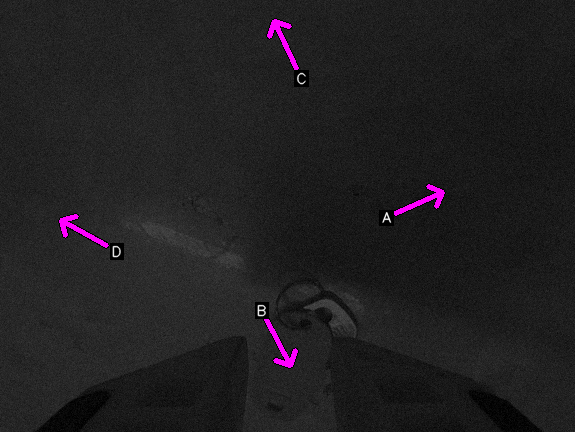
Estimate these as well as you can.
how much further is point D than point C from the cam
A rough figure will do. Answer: 28 millimetres
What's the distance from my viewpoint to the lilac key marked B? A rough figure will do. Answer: 127 millimetres
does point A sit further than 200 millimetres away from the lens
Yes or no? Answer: No
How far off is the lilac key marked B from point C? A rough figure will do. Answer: 111 millimetres
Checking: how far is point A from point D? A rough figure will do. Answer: 128 millimetres
